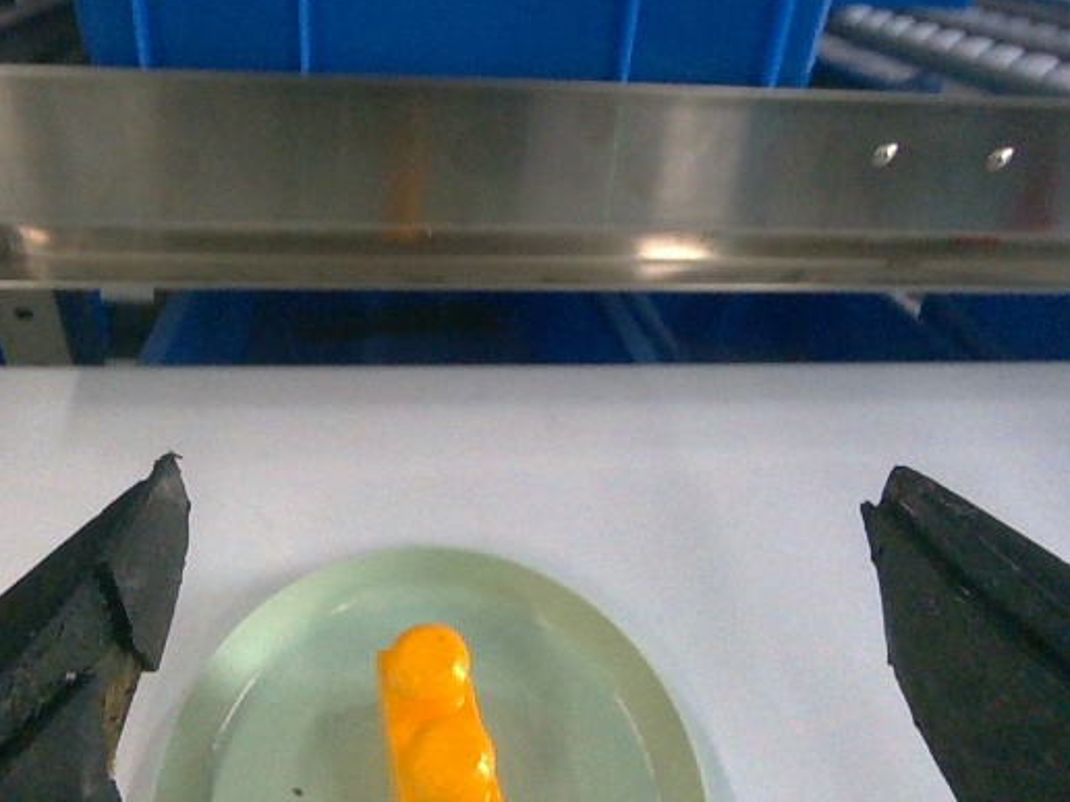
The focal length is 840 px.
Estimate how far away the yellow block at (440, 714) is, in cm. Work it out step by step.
Physical span ≈ 3.1 cm
Edge pixels: (381, 722), (480, 710)
Span in pixels = √((480 - 381)² + (722 - 710)²) = 100 px
Distance from the camera = focal length · physical span / span in pixels = 840 · 3.1 / 100 = 26.0 cm
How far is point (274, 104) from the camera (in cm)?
35.1
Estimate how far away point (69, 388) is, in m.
0.455
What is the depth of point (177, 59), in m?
0.349
